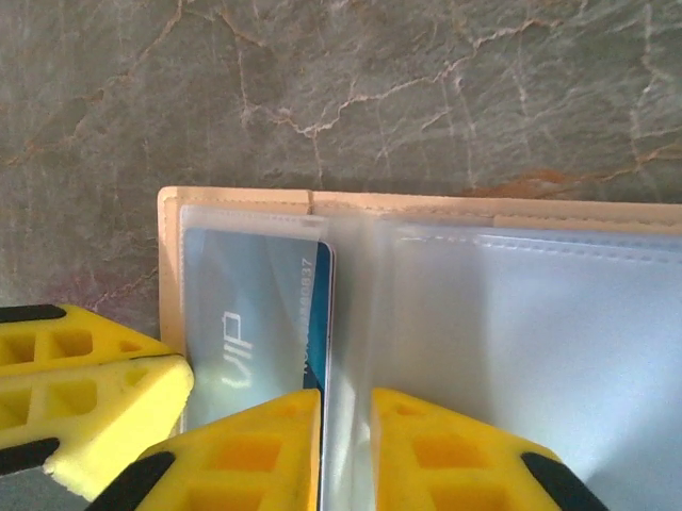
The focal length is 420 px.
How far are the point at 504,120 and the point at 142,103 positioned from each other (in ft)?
0.425

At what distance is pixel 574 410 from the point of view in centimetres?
7.5

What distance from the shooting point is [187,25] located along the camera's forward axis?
5.43 inches

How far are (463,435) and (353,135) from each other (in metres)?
0.071

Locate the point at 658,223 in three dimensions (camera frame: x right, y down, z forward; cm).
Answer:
(5.3, -0.5, 7.0)

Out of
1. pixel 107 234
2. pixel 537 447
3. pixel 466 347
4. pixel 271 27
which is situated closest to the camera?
pixel 537 447

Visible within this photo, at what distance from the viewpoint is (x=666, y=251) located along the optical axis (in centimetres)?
6.9

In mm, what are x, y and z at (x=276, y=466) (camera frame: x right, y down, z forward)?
(-10, 32, 61)

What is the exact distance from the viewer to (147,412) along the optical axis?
0.108 metres

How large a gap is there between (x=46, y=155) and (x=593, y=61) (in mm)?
220

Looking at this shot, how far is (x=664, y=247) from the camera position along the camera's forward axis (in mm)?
69

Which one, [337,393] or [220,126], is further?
[220,126]

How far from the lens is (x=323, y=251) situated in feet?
0.335

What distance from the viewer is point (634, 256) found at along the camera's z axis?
0.233 ft

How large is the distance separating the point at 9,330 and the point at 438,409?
111 millimetres

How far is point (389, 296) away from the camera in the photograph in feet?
0.313

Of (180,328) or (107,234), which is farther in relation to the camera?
(107,234)

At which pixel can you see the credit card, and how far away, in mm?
(250, 319), 114 mm
